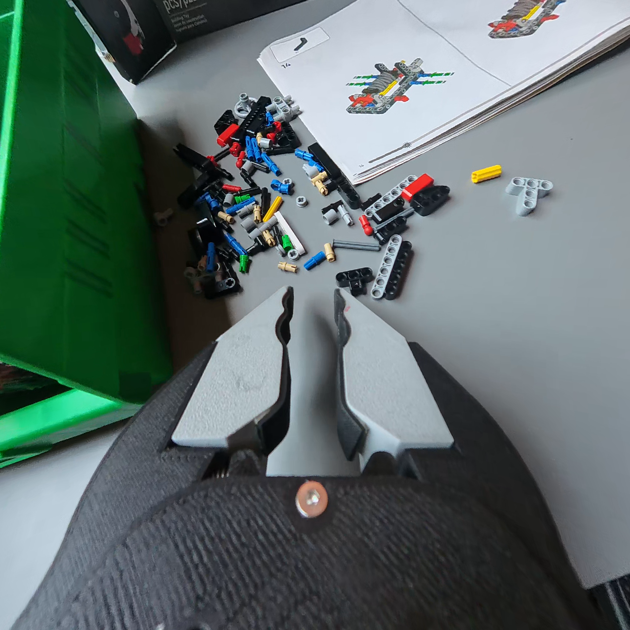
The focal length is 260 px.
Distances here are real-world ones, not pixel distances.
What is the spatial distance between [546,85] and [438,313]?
0.20m

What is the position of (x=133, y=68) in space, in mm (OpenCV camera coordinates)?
(-181, -247, 264)

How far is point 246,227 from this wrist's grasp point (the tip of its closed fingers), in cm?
7.9

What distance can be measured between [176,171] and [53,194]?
13.5cm

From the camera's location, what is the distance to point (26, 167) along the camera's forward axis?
0.335 feet

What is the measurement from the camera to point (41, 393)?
0.15 meters

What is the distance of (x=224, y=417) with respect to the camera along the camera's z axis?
0.07m

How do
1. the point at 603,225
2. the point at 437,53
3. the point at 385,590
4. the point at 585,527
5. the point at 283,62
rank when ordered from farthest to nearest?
the point at 283,62 > the point at 437,53 > the point at 603,225 > the point at 585,527 > the point at 385,590

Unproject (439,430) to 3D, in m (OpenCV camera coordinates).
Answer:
(0.031, 0.029, 0.066)

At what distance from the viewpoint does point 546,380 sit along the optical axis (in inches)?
5.53

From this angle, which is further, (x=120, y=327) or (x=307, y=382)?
(x=307, y=382)

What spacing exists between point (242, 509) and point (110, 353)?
0.10 m

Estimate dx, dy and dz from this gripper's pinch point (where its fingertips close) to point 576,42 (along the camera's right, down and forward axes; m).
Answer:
(0.195, -0.188, 0.044)

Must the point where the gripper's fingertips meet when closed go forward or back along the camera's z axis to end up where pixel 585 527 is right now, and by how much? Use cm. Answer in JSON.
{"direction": "back", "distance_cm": 3.2}

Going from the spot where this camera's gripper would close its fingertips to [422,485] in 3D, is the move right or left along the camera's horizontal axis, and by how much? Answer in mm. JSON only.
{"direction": "right", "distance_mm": 21}

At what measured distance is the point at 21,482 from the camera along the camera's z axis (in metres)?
0.16

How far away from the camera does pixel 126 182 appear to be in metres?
0.19

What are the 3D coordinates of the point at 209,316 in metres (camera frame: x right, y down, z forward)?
(-0.071, 0.001, 0.179)

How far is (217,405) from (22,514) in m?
0.19

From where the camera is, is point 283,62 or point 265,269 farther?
point 283,62

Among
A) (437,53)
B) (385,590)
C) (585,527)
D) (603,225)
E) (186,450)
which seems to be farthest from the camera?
(437,53)

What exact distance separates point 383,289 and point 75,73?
0.761ft

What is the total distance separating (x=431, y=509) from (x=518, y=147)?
9.58 inches

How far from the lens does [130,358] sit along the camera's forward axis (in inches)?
5.08

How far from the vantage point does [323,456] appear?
143 millimetres

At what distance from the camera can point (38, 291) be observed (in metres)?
0.09
